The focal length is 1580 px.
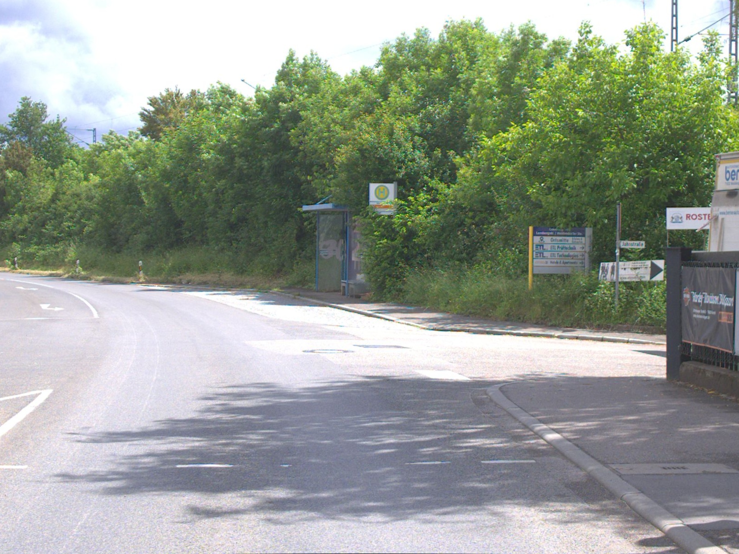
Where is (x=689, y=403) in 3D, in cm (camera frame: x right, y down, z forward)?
(296, 117, 1470)

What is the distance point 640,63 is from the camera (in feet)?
127

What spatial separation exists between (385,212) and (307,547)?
124 feet

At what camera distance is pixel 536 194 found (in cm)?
3846

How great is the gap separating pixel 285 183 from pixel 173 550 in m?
54.2

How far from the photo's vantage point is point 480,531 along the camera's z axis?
28.0 ft

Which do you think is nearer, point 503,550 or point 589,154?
point 503,550

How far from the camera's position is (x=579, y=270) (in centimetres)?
3599

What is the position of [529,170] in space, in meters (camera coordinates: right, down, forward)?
(4.21, -2.79, 41.76)

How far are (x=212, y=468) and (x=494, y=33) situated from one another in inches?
1595

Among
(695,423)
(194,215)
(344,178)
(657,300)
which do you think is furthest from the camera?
(194,215)

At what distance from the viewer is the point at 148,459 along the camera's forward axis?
37.2 feet

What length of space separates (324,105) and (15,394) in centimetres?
4510

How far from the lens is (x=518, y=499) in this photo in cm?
948

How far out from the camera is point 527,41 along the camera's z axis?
4217 centimetres

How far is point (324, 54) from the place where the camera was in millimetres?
62982

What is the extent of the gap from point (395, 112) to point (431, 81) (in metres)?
3.54

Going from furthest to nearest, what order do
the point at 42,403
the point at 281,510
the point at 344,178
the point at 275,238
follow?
the point at 275,238, the point at 344,178, the point at 42,403, the point at 281,510

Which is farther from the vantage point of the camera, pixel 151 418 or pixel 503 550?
pixel 151 418

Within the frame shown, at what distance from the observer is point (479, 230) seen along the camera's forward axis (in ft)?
142

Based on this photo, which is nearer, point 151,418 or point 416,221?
point 151,418

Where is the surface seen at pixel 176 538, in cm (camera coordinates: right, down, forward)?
(-102, 137, 833)

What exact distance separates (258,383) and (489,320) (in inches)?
725
